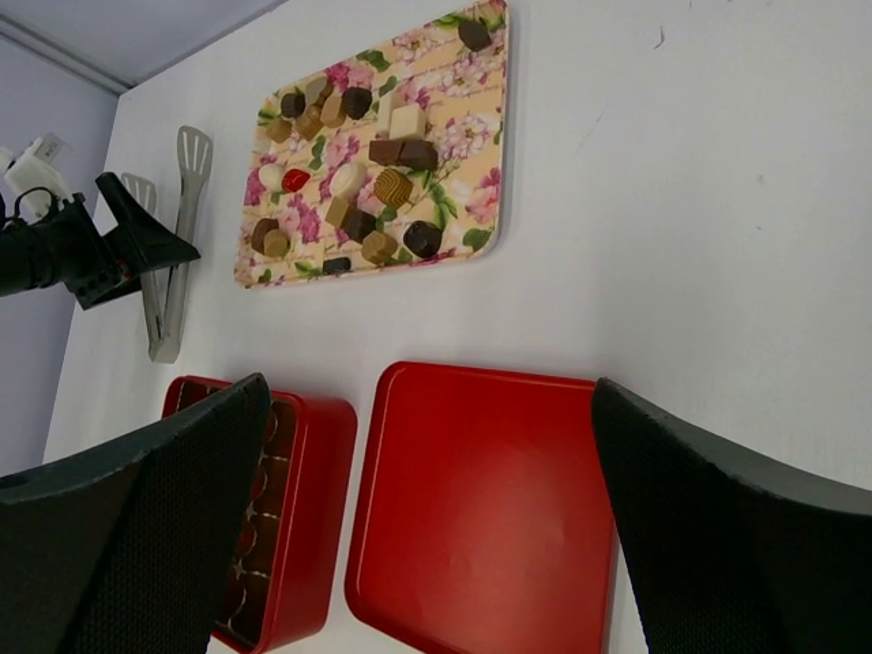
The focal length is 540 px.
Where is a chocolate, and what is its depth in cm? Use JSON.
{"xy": [423, 237], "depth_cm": 40.1}
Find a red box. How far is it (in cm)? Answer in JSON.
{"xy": [324, 429], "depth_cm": 39.3}
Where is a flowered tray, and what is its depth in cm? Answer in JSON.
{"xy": [425, 64], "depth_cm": 45.2}
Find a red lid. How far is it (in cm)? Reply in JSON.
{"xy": [483, 541], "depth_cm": 34.4}
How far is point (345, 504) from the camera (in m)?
0.413
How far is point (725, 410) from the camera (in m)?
0.281
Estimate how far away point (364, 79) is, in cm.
49.3
